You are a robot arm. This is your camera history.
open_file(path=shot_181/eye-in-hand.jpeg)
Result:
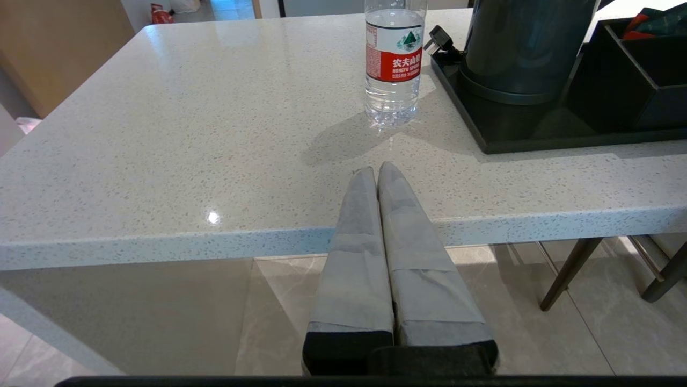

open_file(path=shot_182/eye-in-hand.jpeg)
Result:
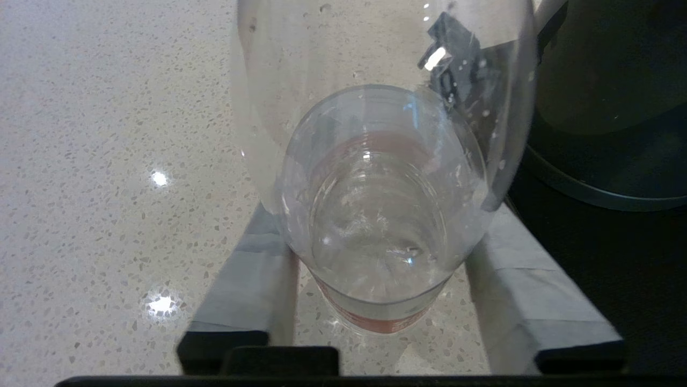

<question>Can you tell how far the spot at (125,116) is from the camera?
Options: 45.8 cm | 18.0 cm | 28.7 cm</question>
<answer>28.7 cm</answer>
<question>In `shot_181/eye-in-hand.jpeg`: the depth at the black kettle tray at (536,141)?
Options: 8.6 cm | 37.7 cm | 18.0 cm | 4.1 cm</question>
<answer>37.7 cm</answer>
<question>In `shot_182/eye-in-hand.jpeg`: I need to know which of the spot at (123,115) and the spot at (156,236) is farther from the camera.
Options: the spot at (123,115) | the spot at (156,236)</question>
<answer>the spot at (123,115)</answer>
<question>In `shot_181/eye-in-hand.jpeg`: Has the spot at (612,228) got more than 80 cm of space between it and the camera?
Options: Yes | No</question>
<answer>No</answer>
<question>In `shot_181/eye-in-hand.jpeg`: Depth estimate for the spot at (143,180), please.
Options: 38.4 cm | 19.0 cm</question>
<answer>38.4 cm</answer>
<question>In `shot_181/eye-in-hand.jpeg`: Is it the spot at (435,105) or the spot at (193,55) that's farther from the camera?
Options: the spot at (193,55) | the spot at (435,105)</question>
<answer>the spot at (193,55)</answer>
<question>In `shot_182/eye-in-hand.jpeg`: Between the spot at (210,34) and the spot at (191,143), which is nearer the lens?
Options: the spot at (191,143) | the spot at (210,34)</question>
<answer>the spot at (191,143)</answer>
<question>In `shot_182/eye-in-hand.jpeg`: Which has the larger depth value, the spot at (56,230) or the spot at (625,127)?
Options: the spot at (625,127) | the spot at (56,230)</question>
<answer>the spot at (56,230)</answer>
